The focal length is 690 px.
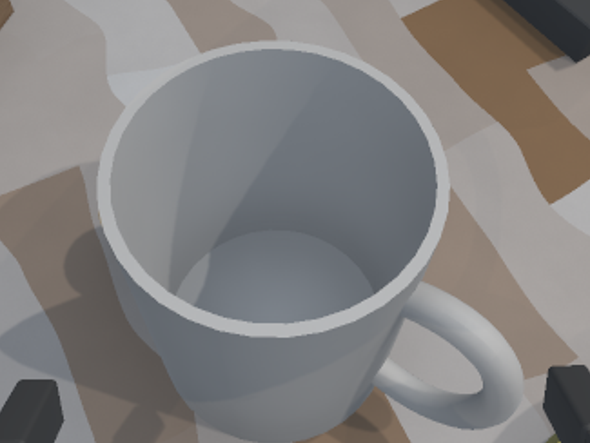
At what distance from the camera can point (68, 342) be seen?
249 mm

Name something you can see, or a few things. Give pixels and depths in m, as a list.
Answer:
- mug (289,236): 0.268 m

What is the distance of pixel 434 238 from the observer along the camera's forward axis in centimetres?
15.5

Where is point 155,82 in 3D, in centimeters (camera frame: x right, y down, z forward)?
(-3.6, -3.5, 17.6)

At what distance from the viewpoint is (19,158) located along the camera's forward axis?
0.287m

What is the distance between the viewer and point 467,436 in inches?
9.30

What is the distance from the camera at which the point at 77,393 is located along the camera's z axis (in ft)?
0.789

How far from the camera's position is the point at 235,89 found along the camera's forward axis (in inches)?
7.62

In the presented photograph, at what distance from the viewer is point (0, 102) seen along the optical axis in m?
0.301

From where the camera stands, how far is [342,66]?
18.2cm
